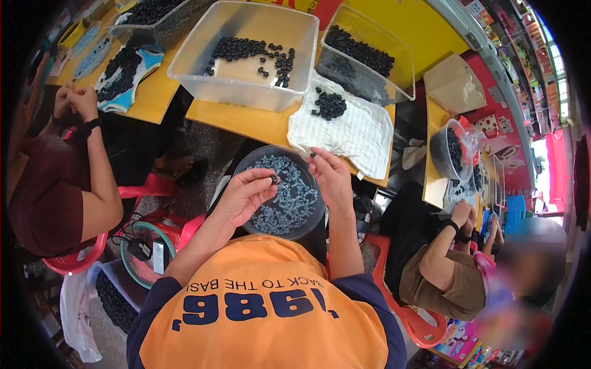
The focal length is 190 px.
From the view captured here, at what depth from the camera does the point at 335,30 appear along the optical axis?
496 millimetres

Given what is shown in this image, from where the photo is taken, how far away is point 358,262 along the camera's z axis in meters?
0.405

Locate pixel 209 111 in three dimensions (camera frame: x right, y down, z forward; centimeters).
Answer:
(-22.9, -18.0, 41.7)

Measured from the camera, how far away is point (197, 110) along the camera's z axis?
1.344 feet

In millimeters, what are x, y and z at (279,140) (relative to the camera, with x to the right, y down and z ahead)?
(-50, -101, 453)

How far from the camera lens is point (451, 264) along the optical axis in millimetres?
409

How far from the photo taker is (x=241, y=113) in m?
0.443

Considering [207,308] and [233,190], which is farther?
[233,190]

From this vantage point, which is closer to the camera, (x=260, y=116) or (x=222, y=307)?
(x=222, y=307)

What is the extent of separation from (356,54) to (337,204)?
54.5 centimetres

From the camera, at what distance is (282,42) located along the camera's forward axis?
1.578 ft

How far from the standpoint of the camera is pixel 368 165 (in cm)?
51.7

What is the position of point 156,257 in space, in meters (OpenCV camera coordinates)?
(-0.493, 0.259, 0.478)

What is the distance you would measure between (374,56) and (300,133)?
44.3cm

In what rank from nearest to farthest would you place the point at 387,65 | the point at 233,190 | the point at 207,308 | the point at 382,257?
the point at 207,308
the point at 233,190
the point at 387,65
the point at 382,257

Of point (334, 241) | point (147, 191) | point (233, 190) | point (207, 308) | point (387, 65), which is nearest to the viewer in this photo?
point (207, 308)

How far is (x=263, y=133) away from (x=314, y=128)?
5.34 inches

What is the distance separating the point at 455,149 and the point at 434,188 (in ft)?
0.683

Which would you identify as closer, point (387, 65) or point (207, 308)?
point (207, 308)

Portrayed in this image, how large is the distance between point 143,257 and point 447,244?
1.060m

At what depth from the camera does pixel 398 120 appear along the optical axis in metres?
1.140

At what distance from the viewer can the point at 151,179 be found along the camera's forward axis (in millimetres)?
524

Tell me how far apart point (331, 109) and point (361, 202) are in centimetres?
45.1
